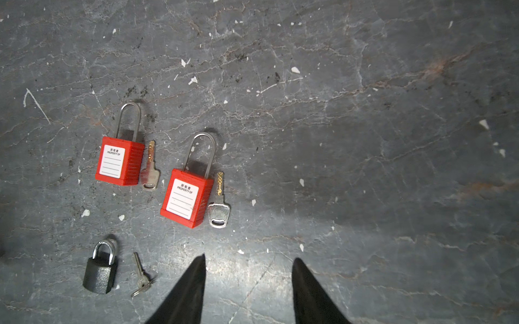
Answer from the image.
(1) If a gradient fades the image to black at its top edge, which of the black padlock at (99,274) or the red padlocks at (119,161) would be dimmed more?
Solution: the red padlocks
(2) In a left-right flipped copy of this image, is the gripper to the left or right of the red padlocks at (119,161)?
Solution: left
